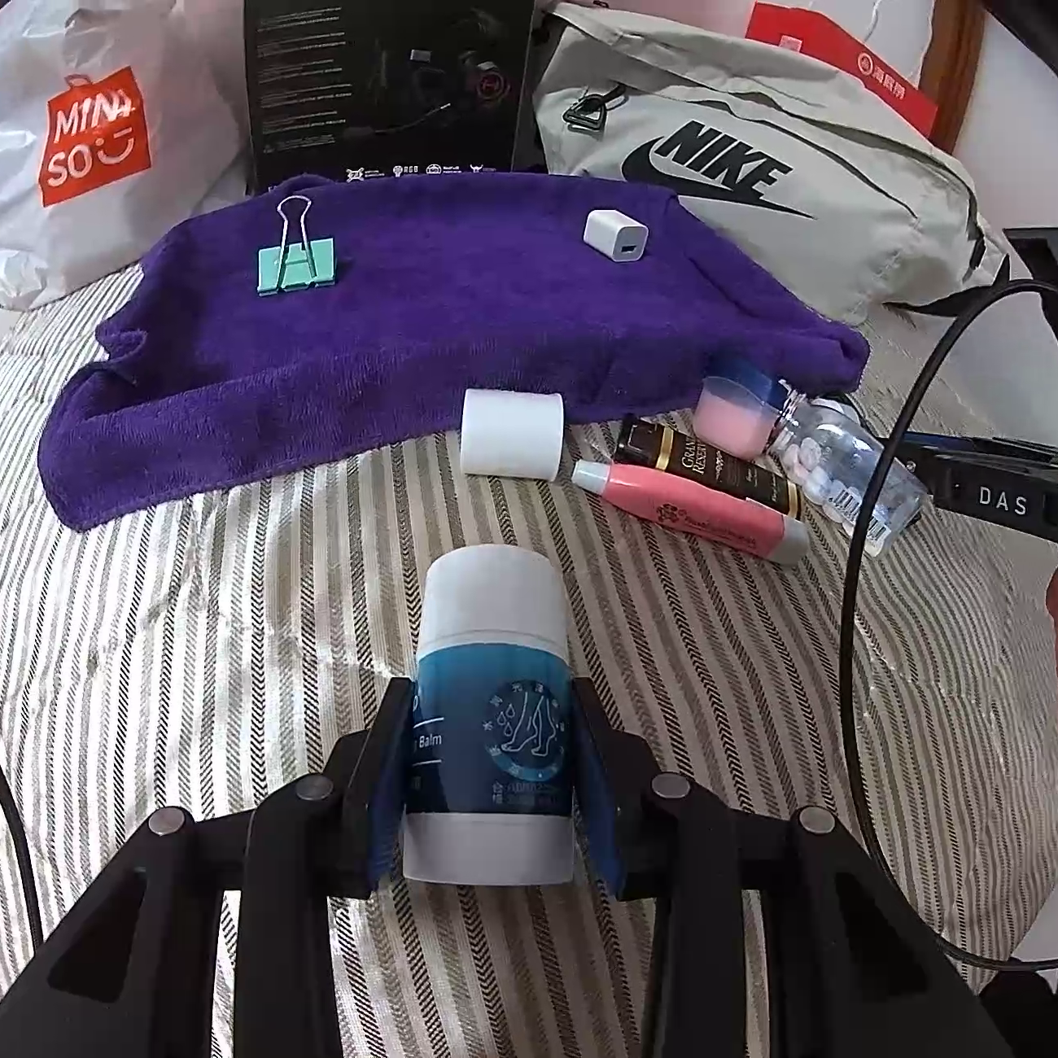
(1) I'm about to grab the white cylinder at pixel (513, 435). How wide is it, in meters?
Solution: 0.031 meters
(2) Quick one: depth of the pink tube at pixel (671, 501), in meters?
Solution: 0.153 meters
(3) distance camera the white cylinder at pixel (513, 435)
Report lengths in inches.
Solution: 5.8 inches
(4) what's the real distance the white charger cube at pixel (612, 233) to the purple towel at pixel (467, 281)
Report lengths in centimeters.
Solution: 9.9 centimeters
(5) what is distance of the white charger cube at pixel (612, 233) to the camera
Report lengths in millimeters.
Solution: 241 millimeters
